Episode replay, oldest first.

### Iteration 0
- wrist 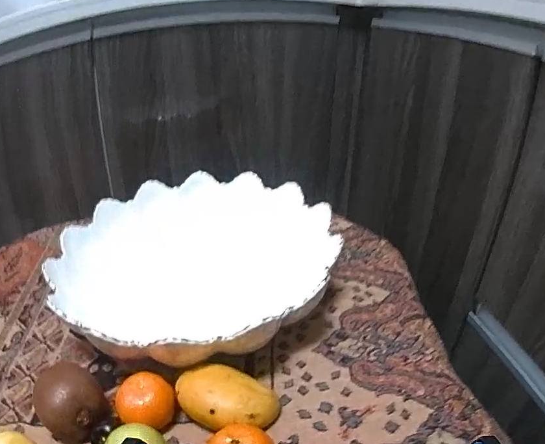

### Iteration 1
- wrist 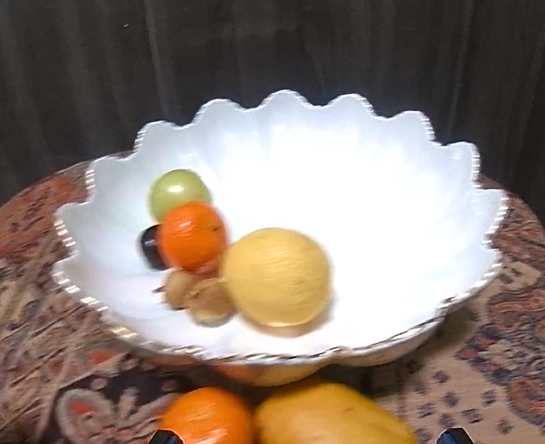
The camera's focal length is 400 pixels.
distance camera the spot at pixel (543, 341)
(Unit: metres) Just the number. 0.20
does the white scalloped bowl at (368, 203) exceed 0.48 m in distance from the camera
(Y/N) N.
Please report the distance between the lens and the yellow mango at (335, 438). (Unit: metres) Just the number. 0.14
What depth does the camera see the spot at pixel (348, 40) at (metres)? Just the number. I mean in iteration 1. 0.52
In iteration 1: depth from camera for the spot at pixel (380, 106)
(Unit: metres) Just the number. 0.59
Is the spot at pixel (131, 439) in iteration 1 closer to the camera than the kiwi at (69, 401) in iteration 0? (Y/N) Y.
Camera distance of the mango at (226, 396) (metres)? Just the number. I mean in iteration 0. 0.25
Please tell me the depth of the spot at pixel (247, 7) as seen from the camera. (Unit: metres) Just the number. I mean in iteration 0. 0.58
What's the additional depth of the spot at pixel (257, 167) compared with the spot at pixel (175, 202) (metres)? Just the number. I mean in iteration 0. 0.24
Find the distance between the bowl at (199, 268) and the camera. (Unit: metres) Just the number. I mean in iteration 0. 0.43
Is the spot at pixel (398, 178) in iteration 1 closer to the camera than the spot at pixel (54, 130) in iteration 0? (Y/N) Y.
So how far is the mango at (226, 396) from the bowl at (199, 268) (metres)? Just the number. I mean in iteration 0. 0.20
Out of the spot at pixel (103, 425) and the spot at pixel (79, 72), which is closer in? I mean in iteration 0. spot at pixel (103, 425)
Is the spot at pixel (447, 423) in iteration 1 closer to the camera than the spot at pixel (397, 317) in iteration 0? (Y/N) Y.
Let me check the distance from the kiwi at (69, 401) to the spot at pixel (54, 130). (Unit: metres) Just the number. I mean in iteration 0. 0.50
